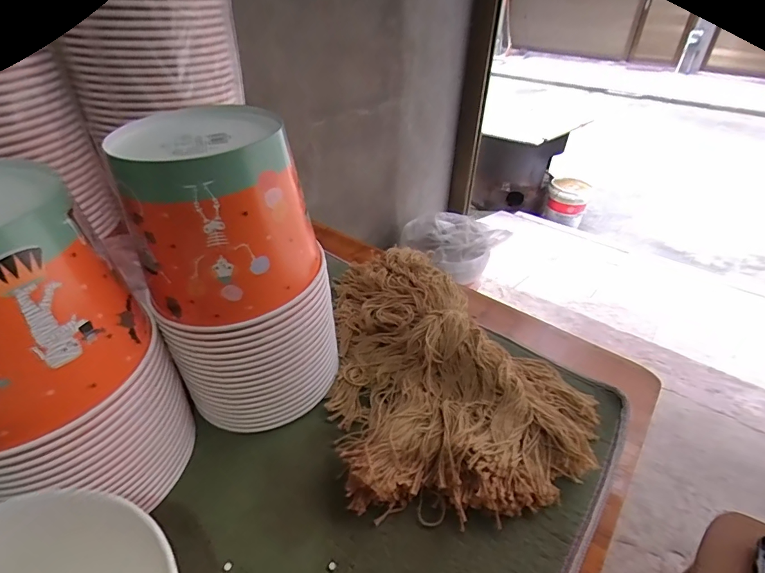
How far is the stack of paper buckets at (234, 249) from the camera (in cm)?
38.5
